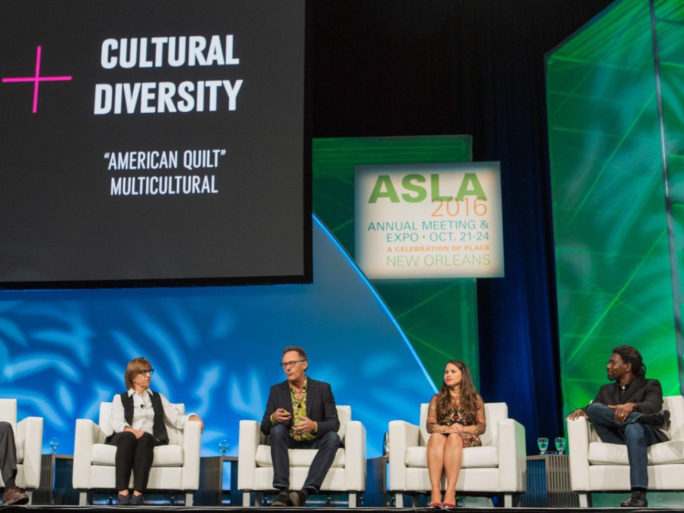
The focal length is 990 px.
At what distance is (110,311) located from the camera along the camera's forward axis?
604 cm

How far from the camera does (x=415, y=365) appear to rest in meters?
6.08

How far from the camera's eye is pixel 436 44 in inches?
286

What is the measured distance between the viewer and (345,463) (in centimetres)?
469

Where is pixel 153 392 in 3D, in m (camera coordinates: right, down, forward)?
(-0.95, 0.69, 4.94)

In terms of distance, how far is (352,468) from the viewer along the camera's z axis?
4.67 m

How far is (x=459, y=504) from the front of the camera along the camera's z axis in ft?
17.7

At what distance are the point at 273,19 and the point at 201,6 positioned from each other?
17.8 inches

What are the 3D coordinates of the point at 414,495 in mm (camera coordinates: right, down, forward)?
(350, 1152, 4786)

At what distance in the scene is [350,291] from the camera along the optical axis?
6193 millimetres

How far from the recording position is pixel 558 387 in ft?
22.1

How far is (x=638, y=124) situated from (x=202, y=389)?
3044 millimetres

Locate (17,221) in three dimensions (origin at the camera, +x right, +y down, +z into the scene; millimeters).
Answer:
(-1909, -205, 5722)

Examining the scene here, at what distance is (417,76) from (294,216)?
2.06 metres

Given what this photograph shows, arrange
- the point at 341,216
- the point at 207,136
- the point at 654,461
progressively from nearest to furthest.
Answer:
1. the point at 654,461
2. the point at 207,136
3. the point at 341,216

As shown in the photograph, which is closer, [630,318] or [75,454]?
[75,454]

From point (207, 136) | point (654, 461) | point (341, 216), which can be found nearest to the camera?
point (654, 461)

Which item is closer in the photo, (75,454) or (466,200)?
(75,454)

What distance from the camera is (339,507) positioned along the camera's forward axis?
4.23 m

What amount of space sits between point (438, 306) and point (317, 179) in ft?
4.11

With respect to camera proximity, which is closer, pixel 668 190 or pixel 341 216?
pixel 668 190

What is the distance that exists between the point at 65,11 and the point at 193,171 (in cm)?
134

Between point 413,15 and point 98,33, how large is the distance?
2446mm
